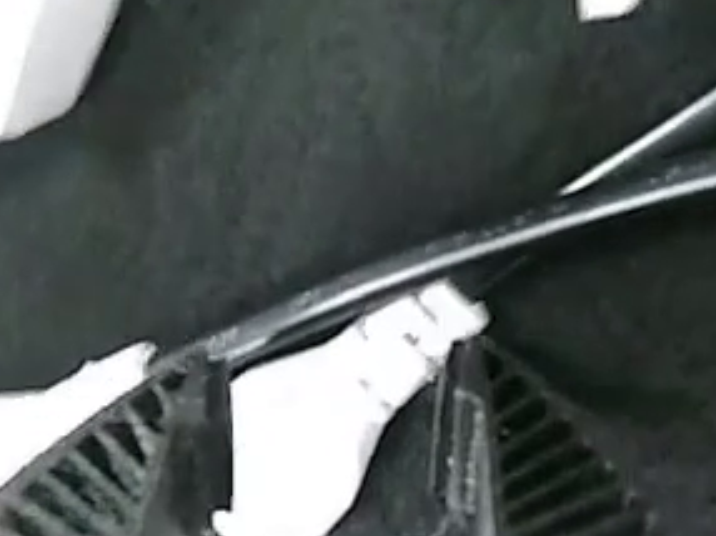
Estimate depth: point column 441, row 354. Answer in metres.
0.125 metres
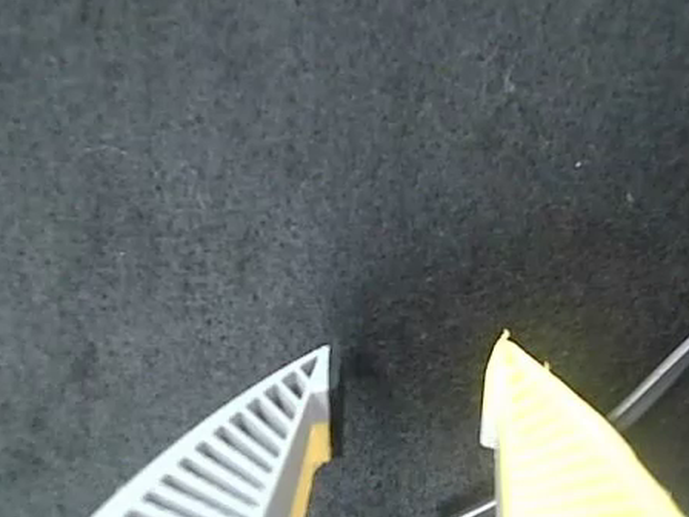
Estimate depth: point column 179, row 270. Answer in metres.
0.129 metres
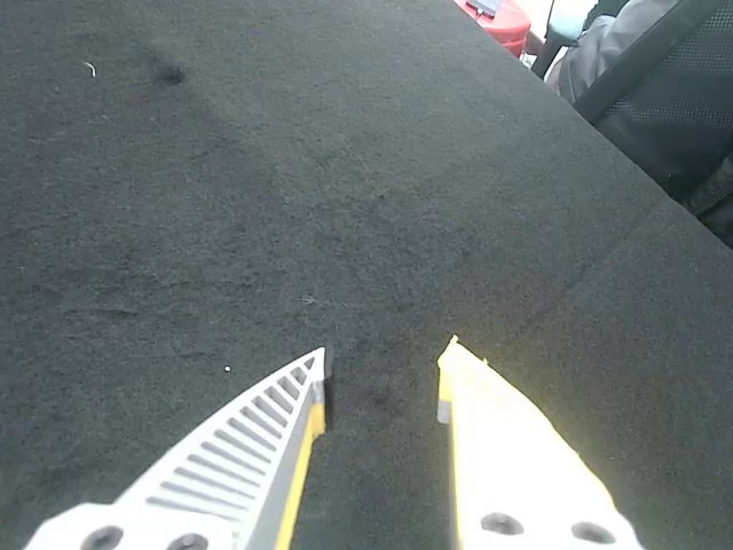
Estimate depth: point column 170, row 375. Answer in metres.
0.207 metres
